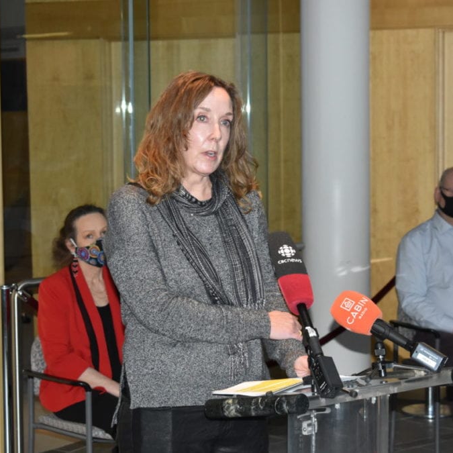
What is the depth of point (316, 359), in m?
1.898
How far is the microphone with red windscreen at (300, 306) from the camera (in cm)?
217.0
